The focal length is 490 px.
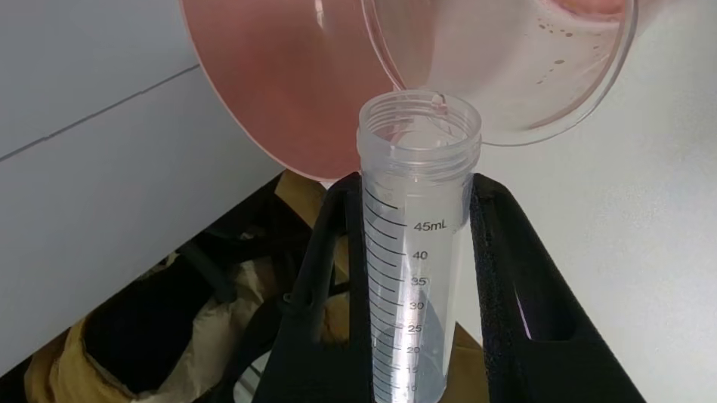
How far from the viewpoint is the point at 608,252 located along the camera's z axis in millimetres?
273

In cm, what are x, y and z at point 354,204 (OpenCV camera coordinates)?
(-0.1, 0.1, 12.0)

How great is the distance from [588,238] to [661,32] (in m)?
0.12

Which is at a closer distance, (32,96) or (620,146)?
(620,146)

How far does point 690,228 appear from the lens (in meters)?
0.23

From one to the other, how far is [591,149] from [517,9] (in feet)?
0.26

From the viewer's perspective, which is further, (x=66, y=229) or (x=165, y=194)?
(x=165, y=194)

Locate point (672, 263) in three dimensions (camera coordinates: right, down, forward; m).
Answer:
(0.166, 0.033, 0.249)

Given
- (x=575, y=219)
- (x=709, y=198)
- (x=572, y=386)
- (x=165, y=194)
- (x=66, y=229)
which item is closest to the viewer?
(x=572, y=386)

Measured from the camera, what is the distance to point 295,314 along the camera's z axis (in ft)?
0.28

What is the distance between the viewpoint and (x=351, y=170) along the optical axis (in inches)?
10.63

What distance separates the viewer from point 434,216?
4.63 inches

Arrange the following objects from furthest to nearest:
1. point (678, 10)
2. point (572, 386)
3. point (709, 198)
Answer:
1. point (709, 198)
2. point (678, 10)
3. point (572, 386)

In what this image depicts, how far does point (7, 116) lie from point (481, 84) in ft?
1.01

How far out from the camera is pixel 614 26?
0.676ft

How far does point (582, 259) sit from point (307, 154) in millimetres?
177

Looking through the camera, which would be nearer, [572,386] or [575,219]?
[572,386]

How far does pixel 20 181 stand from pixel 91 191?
0.09 metres

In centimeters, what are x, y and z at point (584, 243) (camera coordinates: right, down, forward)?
(13.3, 2.5, 28.0)

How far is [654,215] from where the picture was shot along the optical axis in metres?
0.24

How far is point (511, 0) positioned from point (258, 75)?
15.7 cm

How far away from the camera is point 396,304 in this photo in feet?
0.43

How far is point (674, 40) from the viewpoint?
195mm
